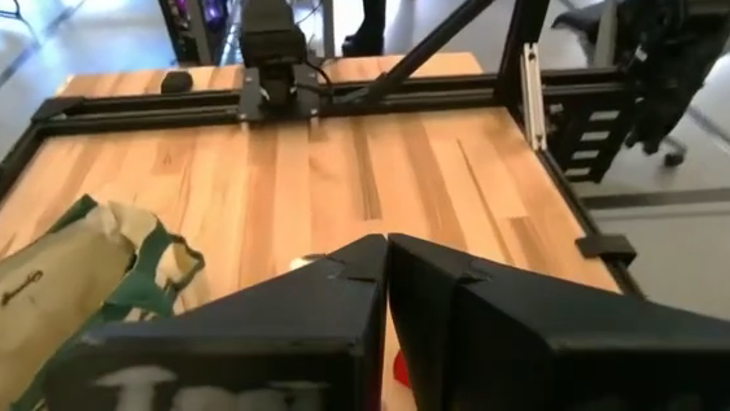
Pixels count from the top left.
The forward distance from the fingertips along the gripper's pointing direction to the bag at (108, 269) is 21.9 cm.
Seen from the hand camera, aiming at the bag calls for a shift down.
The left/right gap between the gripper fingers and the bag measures 22.1 cm left.
